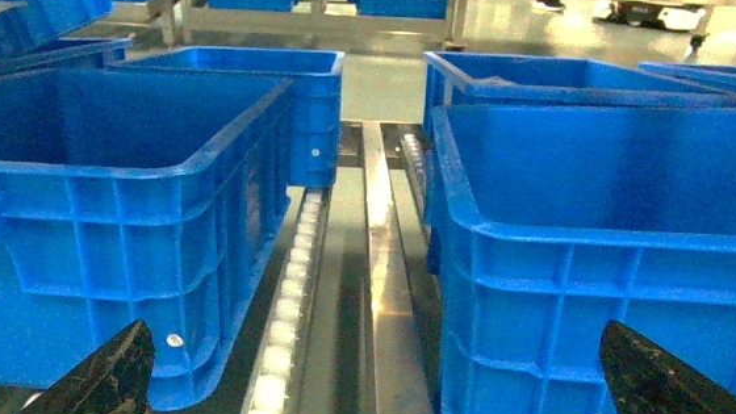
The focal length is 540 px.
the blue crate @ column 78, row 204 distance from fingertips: 23 centimetres.
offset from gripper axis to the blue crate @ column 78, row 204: 14 centimetres left and 6 centimetres down.
